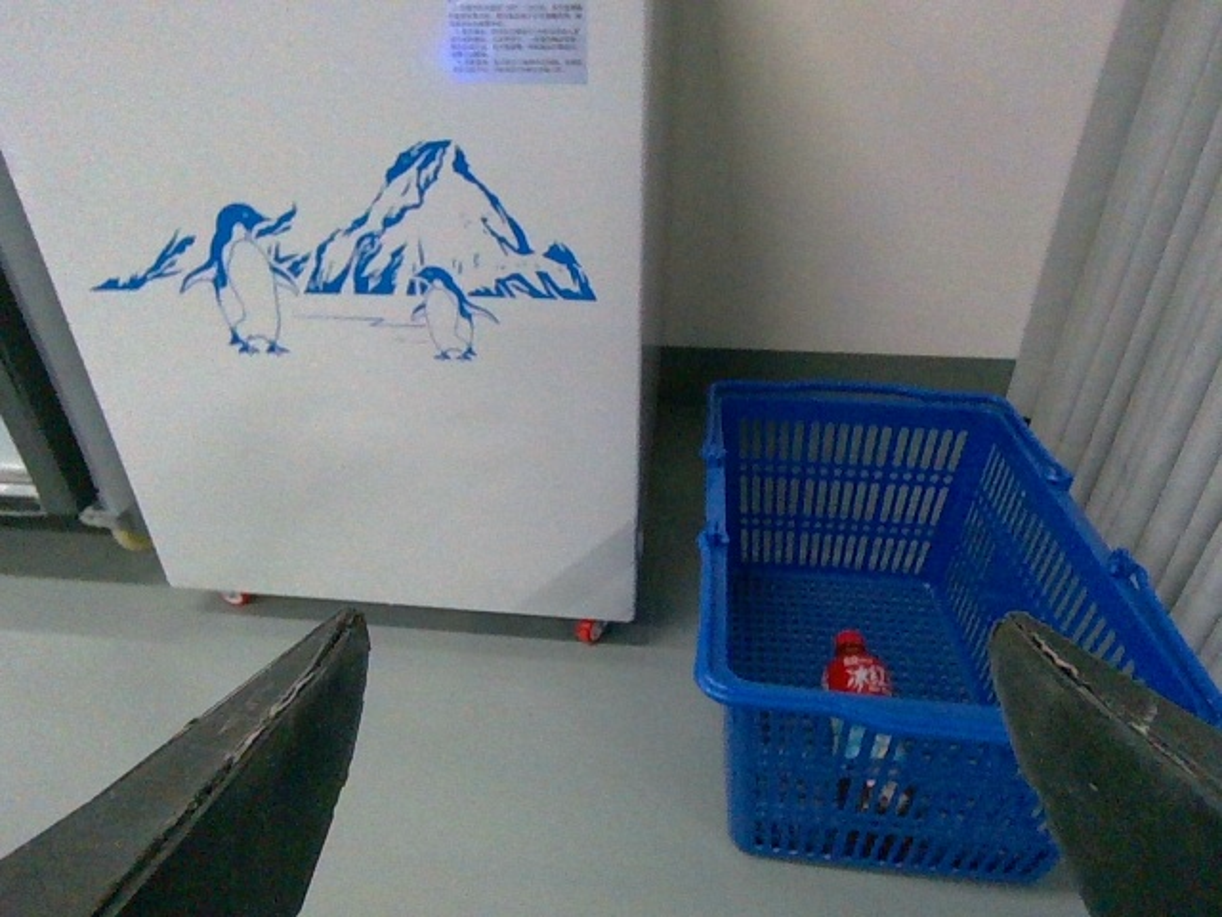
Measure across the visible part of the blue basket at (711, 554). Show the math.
Physical size ≈ 47.4 cm
Edges: (949, 877), (970, 395)
Apparent size = √((970 - 949)² + (877 - 395)²) = 482 px
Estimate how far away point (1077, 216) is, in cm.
92.9
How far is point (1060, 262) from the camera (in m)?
0.965
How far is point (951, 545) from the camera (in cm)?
87.9
